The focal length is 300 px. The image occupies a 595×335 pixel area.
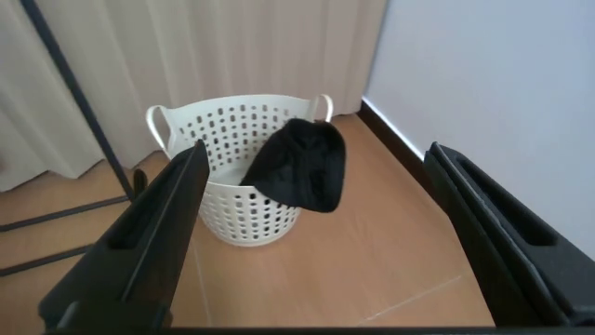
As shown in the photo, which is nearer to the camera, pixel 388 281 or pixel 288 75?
pixel 388 281

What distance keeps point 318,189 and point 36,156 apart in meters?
0.940

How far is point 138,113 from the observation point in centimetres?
101.8

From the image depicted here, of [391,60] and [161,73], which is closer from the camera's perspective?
[161,73]

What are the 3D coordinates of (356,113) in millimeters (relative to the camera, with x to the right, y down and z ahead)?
(299, -272, 1461)

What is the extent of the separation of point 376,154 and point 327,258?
559 millimetres

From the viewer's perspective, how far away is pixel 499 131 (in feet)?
2.809

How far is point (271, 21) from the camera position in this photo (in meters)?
0.958

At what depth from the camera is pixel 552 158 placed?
2.447ft

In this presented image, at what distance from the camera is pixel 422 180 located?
114.2cm

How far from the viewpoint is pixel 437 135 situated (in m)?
1.071

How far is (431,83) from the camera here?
1035 millimetres

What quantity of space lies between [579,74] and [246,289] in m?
0.954

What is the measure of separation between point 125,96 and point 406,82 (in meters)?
1.002

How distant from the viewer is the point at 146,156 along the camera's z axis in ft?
3.728

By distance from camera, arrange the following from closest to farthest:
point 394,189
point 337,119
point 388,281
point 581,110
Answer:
point 581,110 < point 388,281 < point 394,189 < point 337,119

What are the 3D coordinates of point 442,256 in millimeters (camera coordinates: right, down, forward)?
(459, 275, 925)

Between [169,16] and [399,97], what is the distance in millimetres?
869

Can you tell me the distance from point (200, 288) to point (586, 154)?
1014 millimetres

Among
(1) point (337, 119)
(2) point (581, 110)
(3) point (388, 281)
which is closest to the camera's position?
(2) point (581, 110)

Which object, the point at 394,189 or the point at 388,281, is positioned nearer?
the point at 388,281

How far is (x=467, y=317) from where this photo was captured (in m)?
0.792

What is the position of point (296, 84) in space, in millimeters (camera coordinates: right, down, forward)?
(2, -334, 1178)
